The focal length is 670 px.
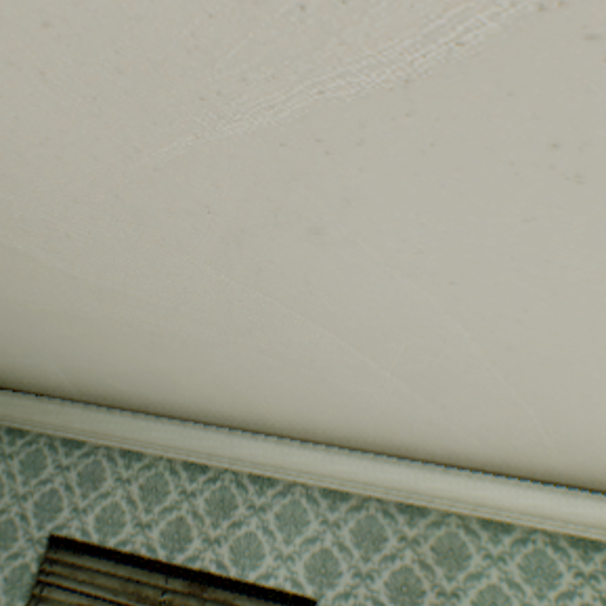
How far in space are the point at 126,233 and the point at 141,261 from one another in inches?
7.9

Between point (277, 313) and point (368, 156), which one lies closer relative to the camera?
point (368, 156)

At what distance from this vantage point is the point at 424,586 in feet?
13.3

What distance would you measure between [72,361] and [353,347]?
190 centimetres

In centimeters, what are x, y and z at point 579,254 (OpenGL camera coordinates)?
(88, 17, -227)

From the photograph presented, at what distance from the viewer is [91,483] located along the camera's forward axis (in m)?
4.54

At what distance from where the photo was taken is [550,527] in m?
4.09

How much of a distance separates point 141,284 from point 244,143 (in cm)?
118

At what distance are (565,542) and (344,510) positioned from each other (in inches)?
47.8

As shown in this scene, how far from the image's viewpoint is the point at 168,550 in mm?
4277

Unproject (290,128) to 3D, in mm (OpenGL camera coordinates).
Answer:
(-44, 532, -1981)

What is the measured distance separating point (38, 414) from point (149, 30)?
3719 millimetres

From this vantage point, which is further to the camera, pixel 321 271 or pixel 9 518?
pixel 9 518

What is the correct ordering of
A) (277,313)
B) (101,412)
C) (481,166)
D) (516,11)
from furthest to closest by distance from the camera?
(101,412)
(277,313)
(481,166)
(516,11)

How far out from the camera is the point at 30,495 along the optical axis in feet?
14.9

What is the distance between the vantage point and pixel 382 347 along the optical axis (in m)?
3.10

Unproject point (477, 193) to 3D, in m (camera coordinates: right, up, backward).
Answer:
(0.52, 0.35, -2.10)

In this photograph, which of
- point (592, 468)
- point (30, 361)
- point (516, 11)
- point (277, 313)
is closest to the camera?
point (516, 11)

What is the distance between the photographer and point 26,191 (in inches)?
100.0

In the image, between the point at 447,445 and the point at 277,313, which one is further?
the point at 447,445

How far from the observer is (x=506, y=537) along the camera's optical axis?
413cm

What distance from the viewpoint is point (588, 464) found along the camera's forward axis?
3.80m

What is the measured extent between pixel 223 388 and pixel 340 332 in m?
1.16
